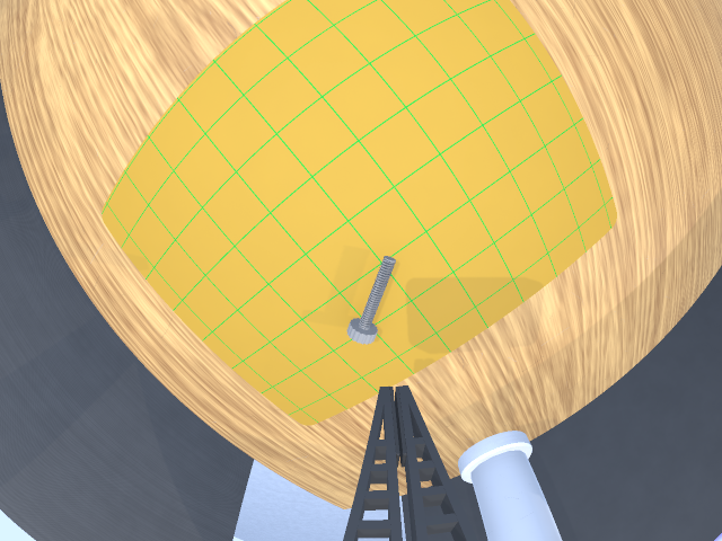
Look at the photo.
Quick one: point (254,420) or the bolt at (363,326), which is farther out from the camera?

point (254,420)

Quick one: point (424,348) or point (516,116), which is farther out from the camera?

point (424,348)

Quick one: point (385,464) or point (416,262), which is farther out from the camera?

point (416,262)

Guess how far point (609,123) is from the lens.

139 mm

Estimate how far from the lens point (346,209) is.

166 mm

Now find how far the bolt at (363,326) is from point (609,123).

241 mm

